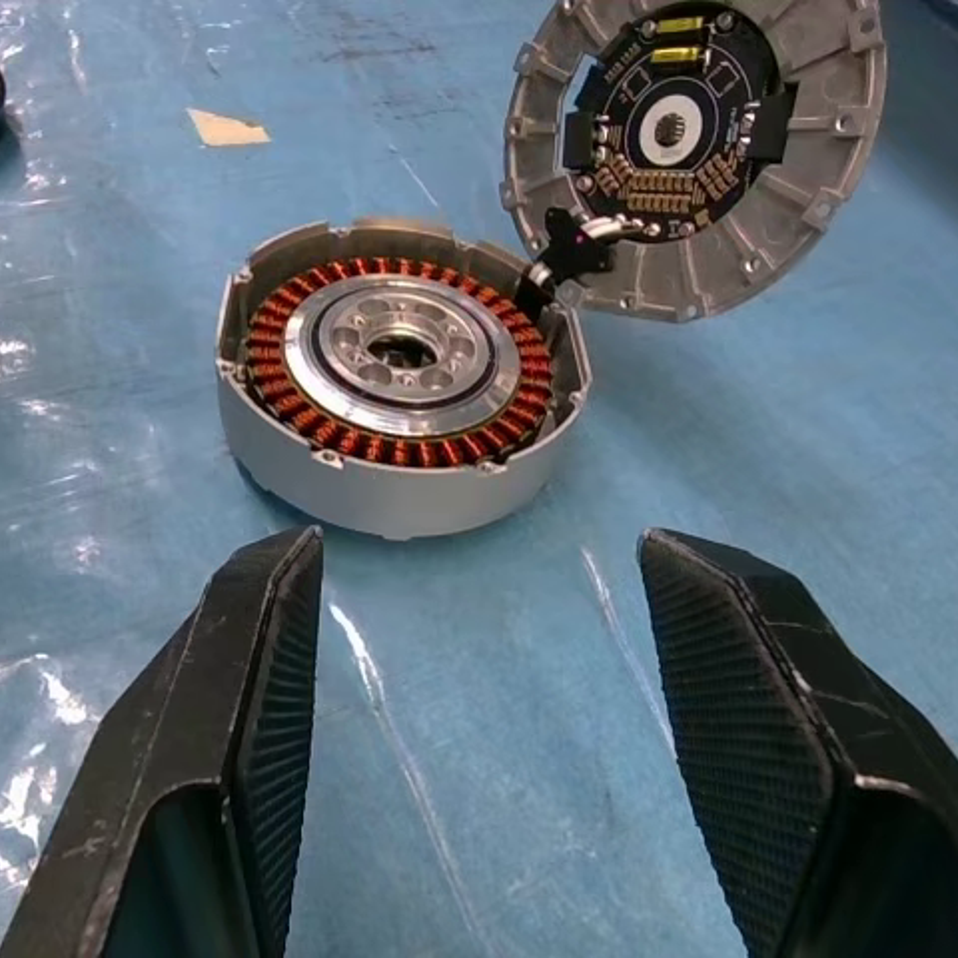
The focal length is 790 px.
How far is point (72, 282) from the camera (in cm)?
23.8
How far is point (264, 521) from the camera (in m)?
0.196
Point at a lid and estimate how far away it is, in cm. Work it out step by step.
Location: (689, 140)
Edge pixels: (505, 160), (865, 160)
Size in pixels = 865 - 505 = 360 px
Actual size ≈ 8.9 cm
Distance from the camera = focal length · actual size / size in pixels = 790 · 8.9 / 360 = 19.5 cm
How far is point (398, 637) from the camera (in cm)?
18.2
